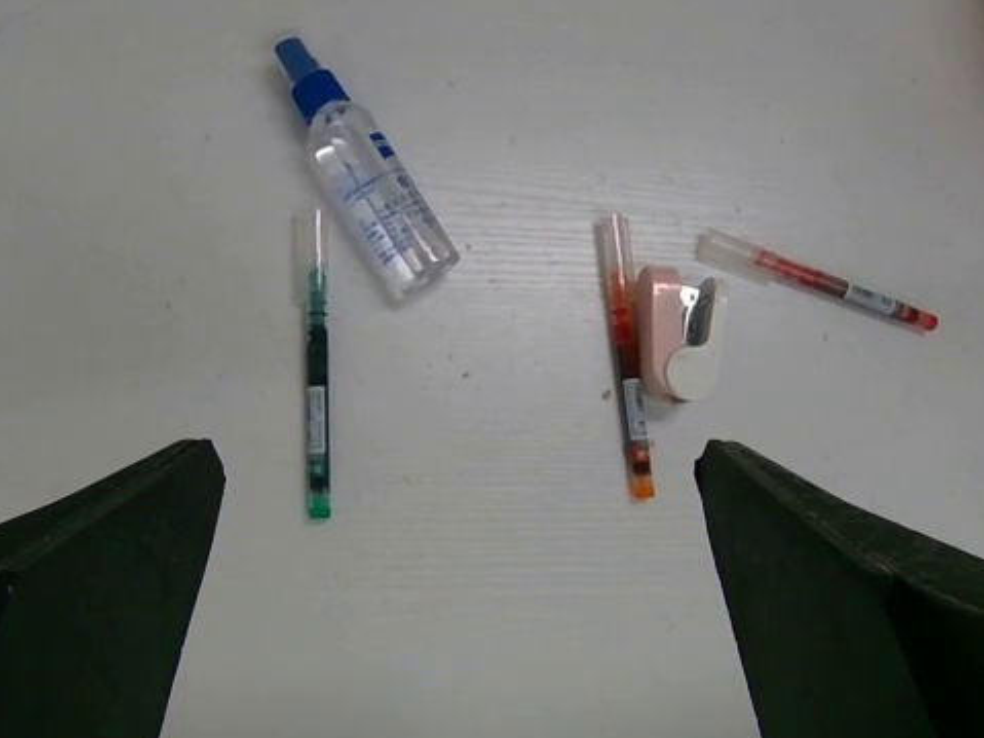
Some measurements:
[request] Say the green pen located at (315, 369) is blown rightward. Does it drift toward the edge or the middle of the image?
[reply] the middle
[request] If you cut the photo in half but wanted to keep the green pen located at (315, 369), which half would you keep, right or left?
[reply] left
